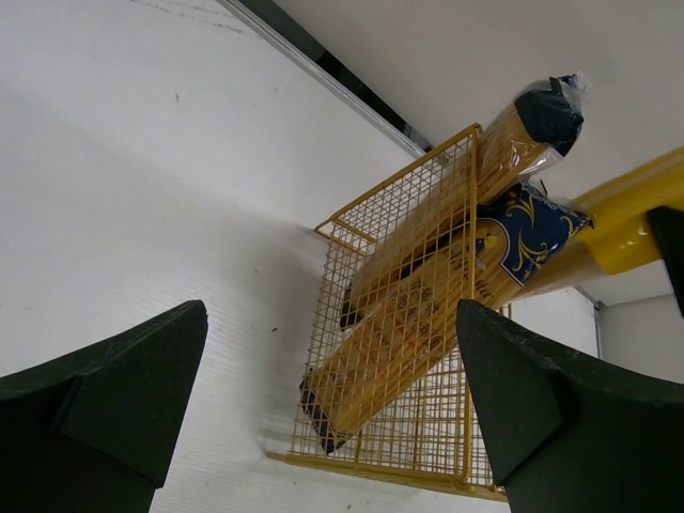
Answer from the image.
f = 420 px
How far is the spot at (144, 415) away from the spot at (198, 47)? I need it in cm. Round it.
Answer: Approx. 47 centimeters.
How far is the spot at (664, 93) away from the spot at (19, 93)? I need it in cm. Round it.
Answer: Approx. 73 centimeters.
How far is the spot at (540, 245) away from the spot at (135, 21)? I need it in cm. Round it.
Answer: Approx. 45 centimeters.
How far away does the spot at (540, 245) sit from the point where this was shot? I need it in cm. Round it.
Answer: Approx. 30 centimeters.
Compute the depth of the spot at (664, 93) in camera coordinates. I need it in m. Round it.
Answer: Approx. 0.55 meters.
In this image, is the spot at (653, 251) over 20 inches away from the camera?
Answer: No.
